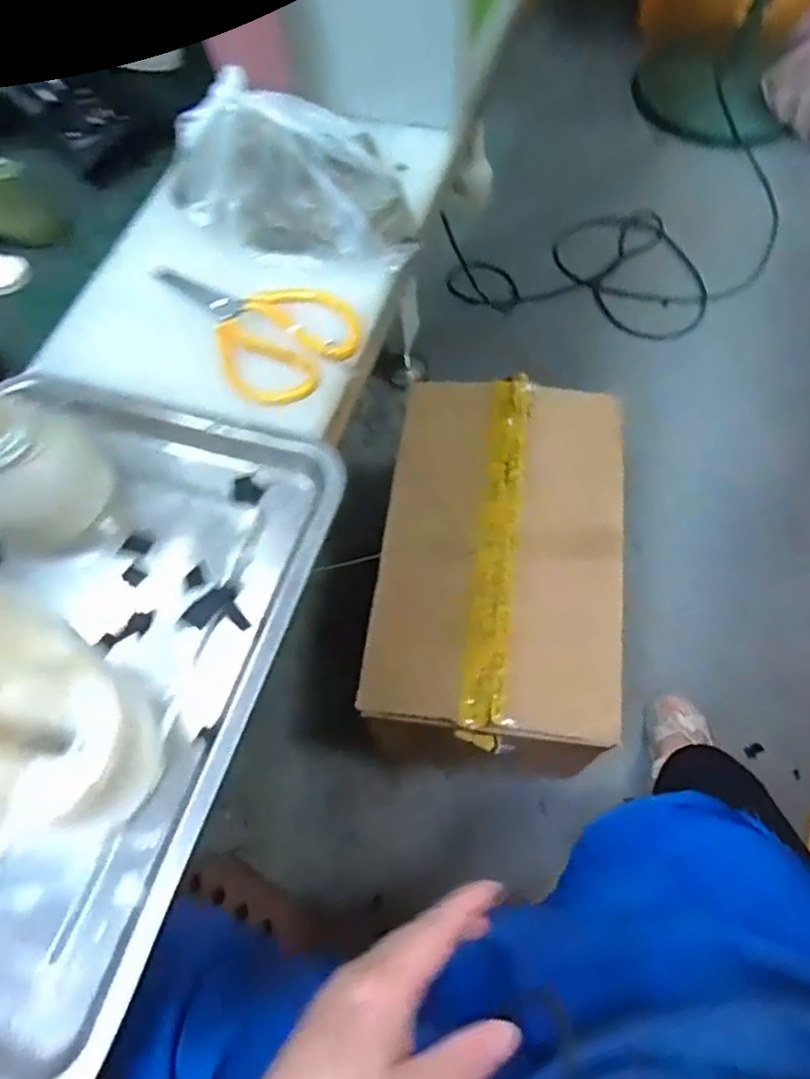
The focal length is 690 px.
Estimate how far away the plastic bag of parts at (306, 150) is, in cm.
55.2
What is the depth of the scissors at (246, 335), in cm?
54.2
